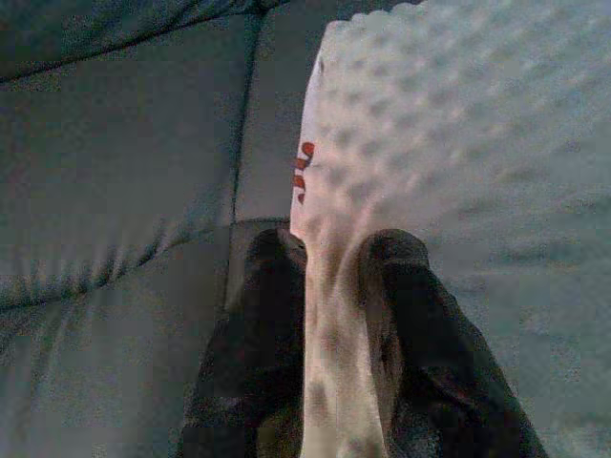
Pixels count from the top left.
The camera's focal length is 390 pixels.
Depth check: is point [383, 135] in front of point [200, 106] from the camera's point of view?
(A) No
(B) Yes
B
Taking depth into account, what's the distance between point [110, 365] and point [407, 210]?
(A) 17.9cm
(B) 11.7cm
A
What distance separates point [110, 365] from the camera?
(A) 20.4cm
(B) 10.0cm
A
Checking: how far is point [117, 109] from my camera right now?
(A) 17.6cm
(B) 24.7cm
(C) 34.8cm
C
